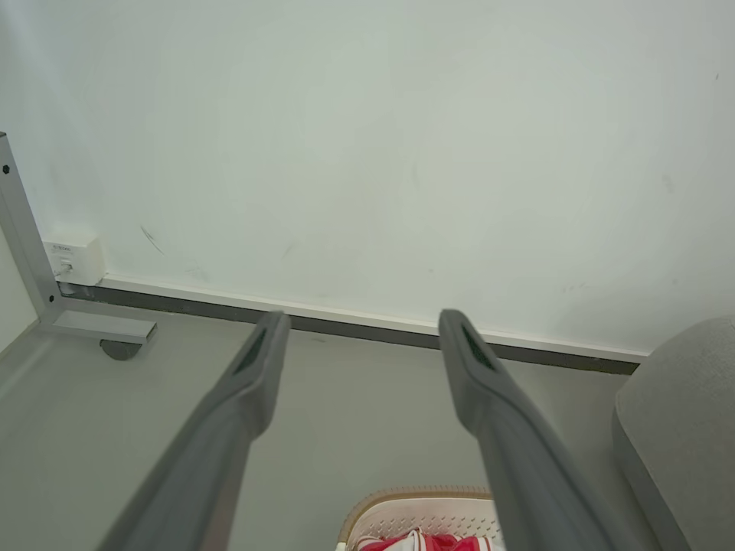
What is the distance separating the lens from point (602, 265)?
0.733m

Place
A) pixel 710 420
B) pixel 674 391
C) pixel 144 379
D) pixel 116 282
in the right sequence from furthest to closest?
pixel 116 282 > pixel 144 379 > pixel 674 391 > pixel 710 420

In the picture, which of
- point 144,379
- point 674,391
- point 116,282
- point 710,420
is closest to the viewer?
point 710,420

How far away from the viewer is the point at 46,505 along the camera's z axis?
450 millimetres

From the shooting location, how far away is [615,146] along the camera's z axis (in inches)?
24.27

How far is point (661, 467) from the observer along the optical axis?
52.0cm

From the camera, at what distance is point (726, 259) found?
2.363 ft

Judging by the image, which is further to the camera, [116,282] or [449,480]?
[116,282]

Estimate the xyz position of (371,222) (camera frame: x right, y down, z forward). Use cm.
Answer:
(0.7, -9.7, 69.1)

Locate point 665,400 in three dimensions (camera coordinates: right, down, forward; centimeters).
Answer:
(43.8, 18.4, 54.0)

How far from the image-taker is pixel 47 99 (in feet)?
1.899

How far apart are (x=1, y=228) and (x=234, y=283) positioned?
0.374 m

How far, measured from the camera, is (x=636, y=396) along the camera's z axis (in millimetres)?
594

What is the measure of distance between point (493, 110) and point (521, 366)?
1.801ft

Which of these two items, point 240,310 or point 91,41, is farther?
point 240,310

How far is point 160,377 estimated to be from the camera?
2.141ft

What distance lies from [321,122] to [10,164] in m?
0.448

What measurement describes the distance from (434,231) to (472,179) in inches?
4.40

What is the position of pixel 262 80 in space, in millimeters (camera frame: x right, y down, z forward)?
(-160, -297, 570)

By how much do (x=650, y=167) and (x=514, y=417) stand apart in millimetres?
746

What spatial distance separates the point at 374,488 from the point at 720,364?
1.667ft

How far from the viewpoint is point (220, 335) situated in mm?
766

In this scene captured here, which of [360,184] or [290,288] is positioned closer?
[360,184]
